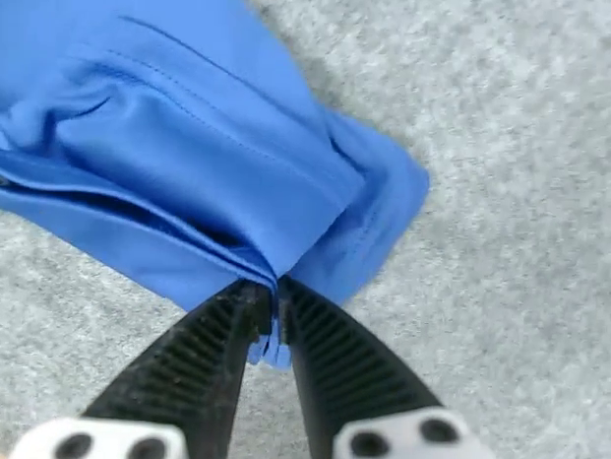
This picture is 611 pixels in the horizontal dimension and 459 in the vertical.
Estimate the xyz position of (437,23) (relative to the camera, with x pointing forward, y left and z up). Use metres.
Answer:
(0.166, -0.049, 0.076)

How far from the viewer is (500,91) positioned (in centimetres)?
17.7

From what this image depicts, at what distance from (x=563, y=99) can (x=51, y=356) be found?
0.821ft

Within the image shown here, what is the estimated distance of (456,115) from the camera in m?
0.179

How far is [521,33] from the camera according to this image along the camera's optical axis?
6.66 inches

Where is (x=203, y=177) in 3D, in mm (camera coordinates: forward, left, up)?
(149, 34, 17)

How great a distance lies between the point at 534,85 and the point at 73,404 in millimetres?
254

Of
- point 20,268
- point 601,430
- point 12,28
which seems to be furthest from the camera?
point 601,430

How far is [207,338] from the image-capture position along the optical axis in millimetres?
104

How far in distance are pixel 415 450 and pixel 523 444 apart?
220 mm

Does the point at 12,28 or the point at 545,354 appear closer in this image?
the point at 12,28

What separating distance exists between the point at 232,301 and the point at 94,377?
0.138 m

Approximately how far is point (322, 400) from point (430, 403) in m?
0.020

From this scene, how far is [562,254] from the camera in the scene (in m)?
0.206

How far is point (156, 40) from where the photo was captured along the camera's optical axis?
0.480 ft

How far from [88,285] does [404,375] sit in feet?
0.515

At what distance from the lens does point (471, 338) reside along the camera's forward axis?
220 millimetres

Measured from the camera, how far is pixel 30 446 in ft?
0.235

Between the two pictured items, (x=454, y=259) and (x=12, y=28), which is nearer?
(x=12, y=28)

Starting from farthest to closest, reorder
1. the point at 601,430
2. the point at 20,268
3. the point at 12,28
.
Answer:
the point at 601,430, the point at 20,268, the point at 12,28

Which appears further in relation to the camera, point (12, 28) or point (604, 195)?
point (604, 195)

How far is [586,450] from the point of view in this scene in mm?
253

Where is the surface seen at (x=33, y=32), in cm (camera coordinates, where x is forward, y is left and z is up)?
(14.7, 9.0, 6.5)
